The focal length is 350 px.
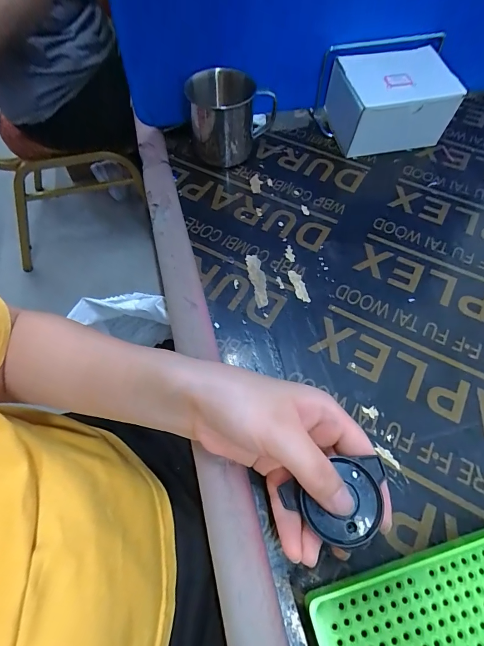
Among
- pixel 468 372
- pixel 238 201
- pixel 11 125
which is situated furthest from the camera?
pixel 11 125

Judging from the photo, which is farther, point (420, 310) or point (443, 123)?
point (443, 123)

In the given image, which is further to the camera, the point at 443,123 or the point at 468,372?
the point at 443,123

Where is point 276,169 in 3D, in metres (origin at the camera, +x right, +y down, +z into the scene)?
(0.040, -0.177, 0.401)

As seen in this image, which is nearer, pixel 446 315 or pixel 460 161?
pixel 446 315

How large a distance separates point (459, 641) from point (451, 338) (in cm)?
19.7

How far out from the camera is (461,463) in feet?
0.790

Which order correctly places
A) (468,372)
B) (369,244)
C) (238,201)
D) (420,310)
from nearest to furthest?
(468,372) < (420,310) < (369,244) < (238,201)

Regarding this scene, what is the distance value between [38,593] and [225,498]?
0.141 metres

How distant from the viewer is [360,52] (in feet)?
1.321

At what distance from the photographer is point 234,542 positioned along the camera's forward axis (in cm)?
21.3

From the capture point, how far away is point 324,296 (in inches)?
12.36

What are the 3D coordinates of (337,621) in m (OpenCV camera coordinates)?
(0.052, 0.163, 0.190)

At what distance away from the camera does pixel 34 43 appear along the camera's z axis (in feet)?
2.376

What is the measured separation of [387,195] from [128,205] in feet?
4.000

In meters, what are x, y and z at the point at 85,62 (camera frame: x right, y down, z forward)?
(-0.347, -0.577, 0.771)

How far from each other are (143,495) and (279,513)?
182 mm

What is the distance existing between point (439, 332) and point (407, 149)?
0.853 ft

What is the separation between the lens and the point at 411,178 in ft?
1.290

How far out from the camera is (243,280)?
0.323m

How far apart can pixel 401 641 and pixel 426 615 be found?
0.77 inches

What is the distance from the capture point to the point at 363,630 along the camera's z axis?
188 mm

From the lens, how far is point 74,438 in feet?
1.141
